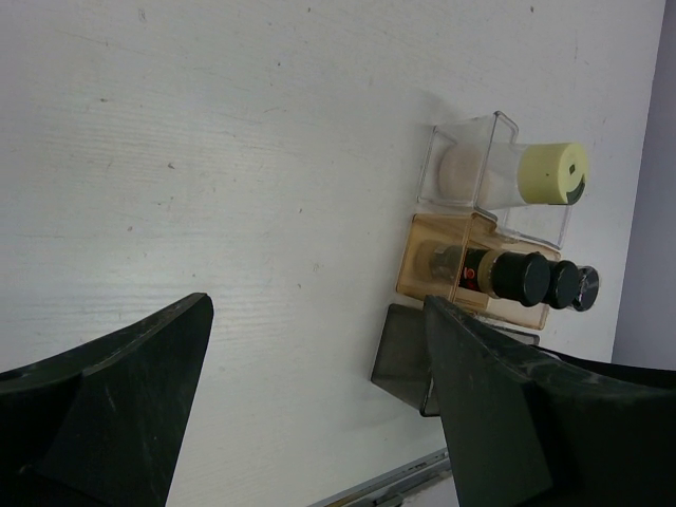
### how about the spot at [85, 297], is it farther than 0.1 m from the camera
True or false?
True

### Calculate the distance from the tabletop at [212, 158] to the spot at [85, 297]. Tell me briefly.
Close to 0.108 m.

### Estimate the true distance between the spot at [300, 390] and the spot at [461, 393]. Tell me briefly.
0.233 m or so.

### Give the depth of the tabletop at [212, 158] relative to the camera. Answer in a sentence.
The depth is 0.257 m.

### Is it more than 0.2 m from the camera to the spot at [300, 390]? True or false?
True

